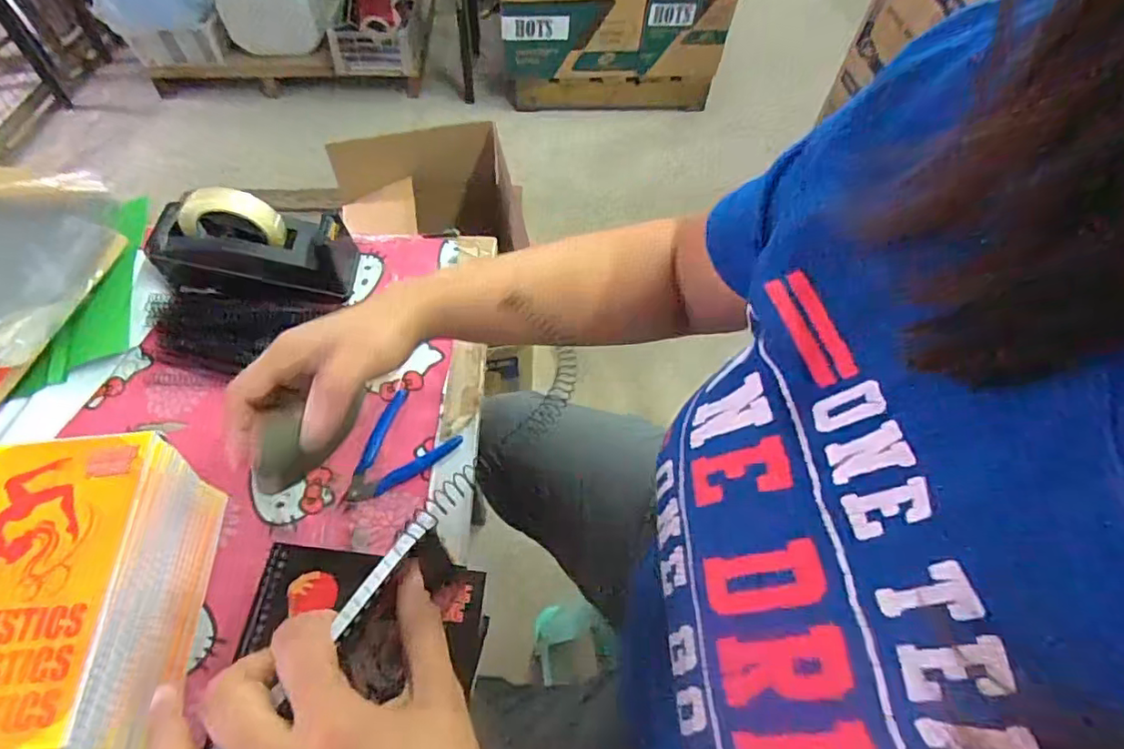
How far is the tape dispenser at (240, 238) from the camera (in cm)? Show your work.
Edges: (149, 235), (359, 261)
Physical size across the view ≈ 23.1 cm
Size in pixels = √((359 − 149)² + (261 − 235)²) = 212 px
Focal length ≈ 580 px
Depth = focal length × physical size ÷ size in pixels = 580 × 23.1 ÷ 212 = 63.2 cm
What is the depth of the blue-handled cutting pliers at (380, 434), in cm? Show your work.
Edges: (345, 500), (461, 437)
Physical size across the view ≈ 12.7 cm
Size in pixels = √((461 − 345)² + (500 − 437)²) = 132 px
Depth = focal length × physical size ÷ size in pixels = 580 × 12.7 ÷ 132 = 55.8 cm
